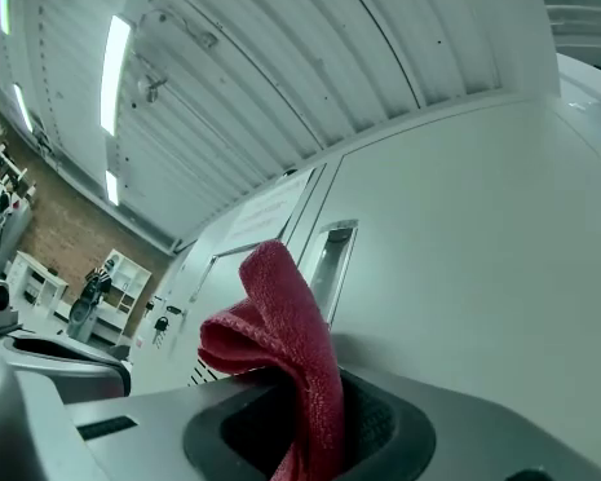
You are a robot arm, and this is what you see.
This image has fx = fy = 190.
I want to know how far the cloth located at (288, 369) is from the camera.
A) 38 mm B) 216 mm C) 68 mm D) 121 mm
C

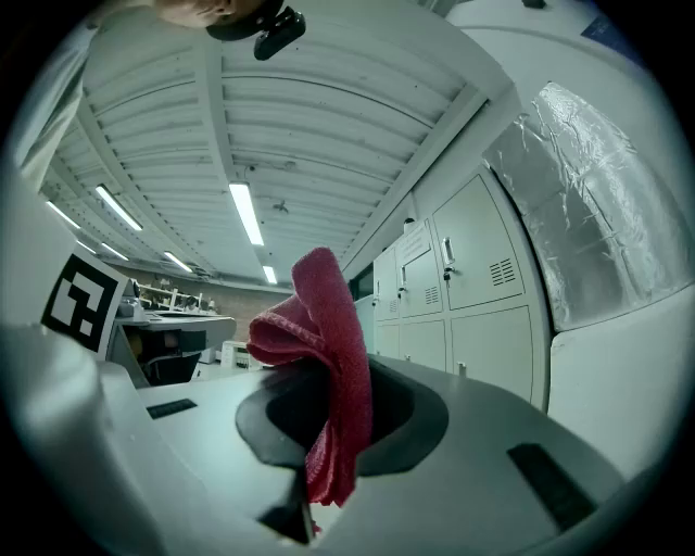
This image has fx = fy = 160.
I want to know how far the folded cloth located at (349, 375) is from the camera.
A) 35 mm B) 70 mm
B

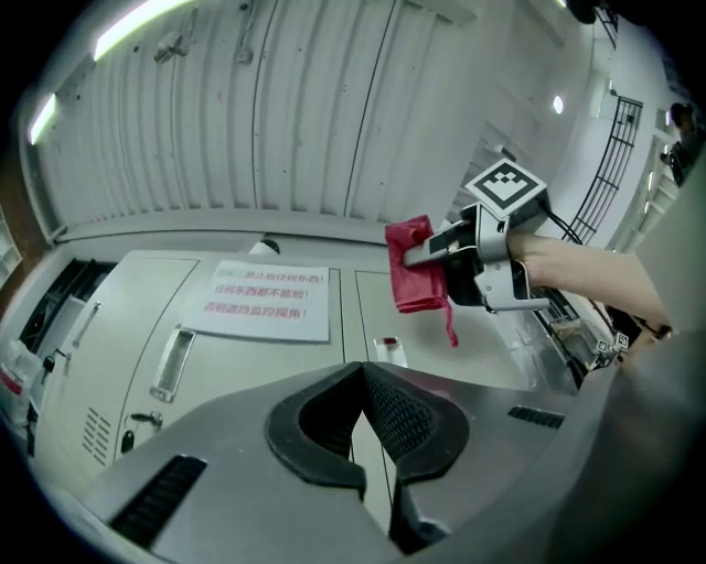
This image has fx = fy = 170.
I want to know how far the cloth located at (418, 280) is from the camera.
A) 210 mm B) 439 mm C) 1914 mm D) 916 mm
A

